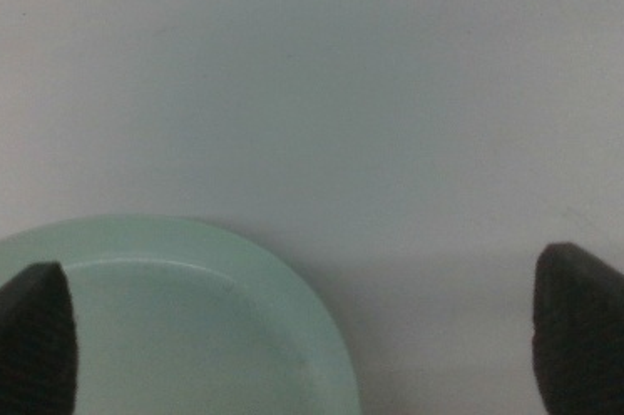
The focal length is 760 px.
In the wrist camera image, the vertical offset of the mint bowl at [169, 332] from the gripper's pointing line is 10.7 cm down.
